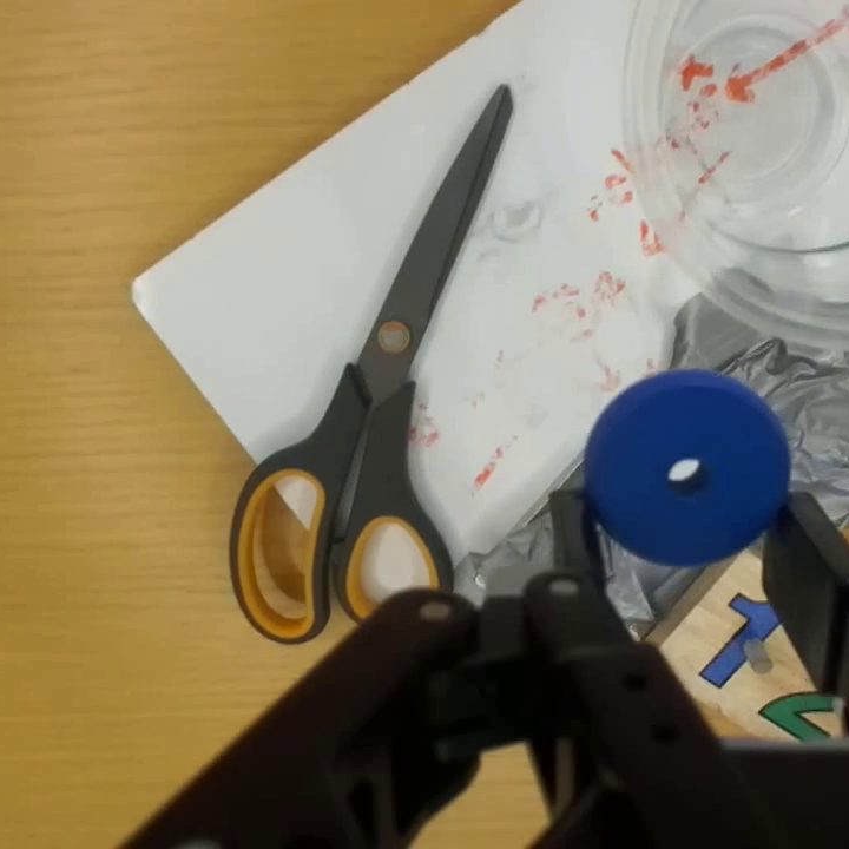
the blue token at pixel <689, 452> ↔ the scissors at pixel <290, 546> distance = 7.7 in
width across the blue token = 1.5 in
